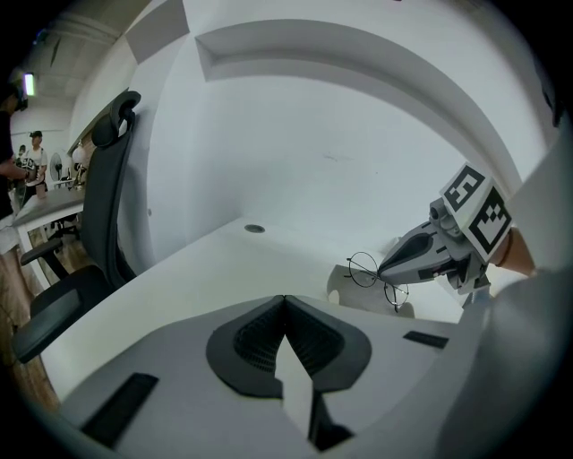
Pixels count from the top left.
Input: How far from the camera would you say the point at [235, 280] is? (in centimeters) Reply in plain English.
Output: Approximately 20.5 cm.
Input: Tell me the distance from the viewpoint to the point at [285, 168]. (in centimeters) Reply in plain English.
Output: Its depth is about 42.3 cm.
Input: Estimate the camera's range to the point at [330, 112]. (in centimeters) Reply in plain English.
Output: Roughly 33.2 cm.
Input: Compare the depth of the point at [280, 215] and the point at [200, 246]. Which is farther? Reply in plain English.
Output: The point at [280, 215] lies farther out.
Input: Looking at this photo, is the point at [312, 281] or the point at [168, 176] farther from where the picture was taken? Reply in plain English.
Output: The point at [168, 176] is further.
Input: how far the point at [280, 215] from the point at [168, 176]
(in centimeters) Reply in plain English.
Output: Around 43.7 cm.
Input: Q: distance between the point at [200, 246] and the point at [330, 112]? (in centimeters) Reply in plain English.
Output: Somewhere around 52.1 cm.
